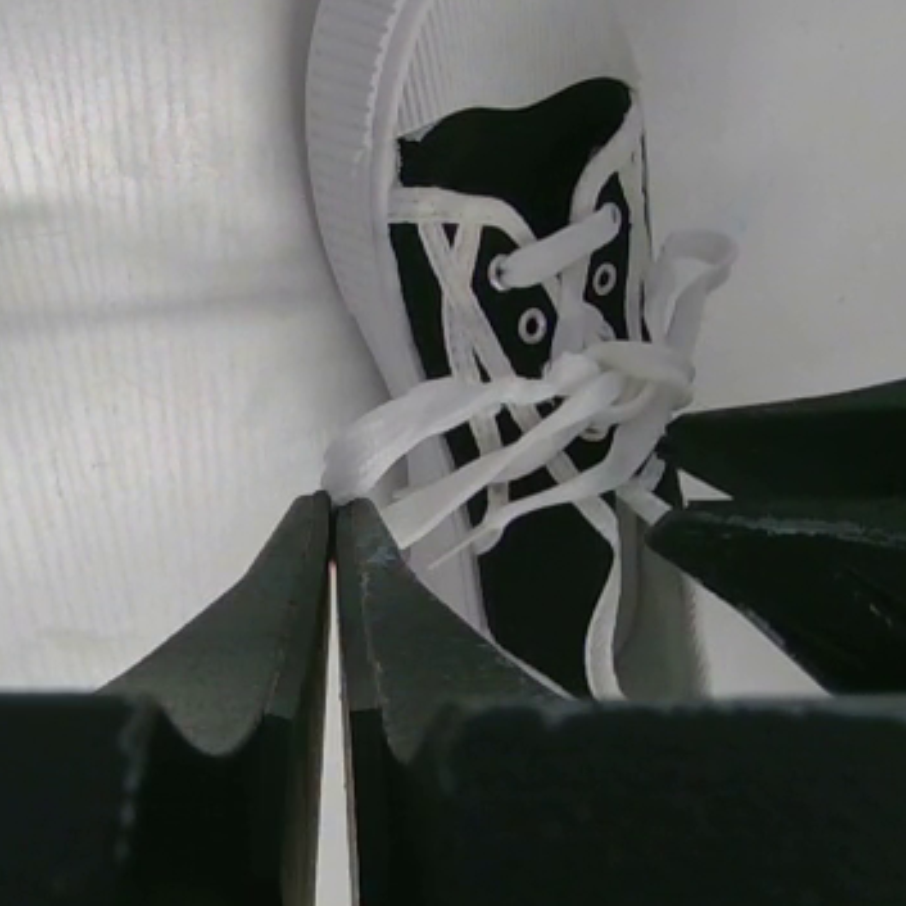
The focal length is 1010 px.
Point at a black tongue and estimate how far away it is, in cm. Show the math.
Position in the image: (522, 157)
Opposite edges: (510, 112), (540, 234)
Size in the image = √((540 − 510)² + (234 − 112)²) = 126 px
Actual size ≈ 3.1 cm
Distance = focal length × actual size / size in the image = 1010 × 3.1 / 126 = 24.8 cm
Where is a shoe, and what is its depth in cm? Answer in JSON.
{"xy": [476, 129], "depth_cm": 23.7}
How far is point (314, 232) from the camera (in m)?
0.268
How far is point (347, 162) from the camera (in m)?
0.240
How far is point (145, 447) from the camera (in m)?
0.262
